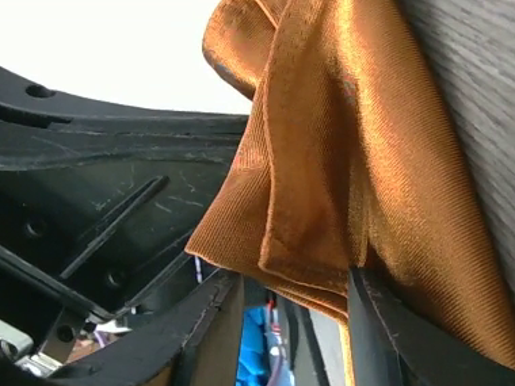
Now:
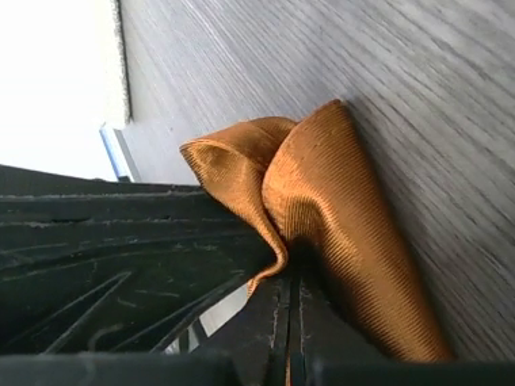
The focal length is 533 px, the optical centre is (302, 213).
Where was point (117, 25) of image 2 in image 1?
hidden
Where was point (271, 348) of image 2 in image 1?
on the gripper
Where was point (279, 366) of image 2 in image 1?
on the gripper
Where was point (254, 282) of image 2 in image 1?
moved
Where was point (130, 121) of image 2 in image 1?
hidden
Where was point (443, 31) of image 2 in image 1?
out of view
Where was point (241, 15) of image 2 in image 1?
out of view
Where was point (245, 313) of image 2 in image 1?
on the gripper
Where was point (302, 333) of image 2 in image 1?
on the gripper
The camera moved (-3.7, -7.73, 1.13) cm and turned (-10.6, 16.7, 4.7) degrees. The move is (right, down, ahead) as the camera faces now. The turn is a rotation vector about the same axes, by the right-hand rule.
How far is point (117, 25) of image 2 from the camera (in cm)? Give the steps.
In image 1: hidden, so can't triangulate
Depth ≈ 35.0 cm
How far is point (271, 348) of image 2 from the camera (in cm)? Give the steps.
In image 1: it moves with the camera, so can't triangulate
Depth ≈ 8.5 cm
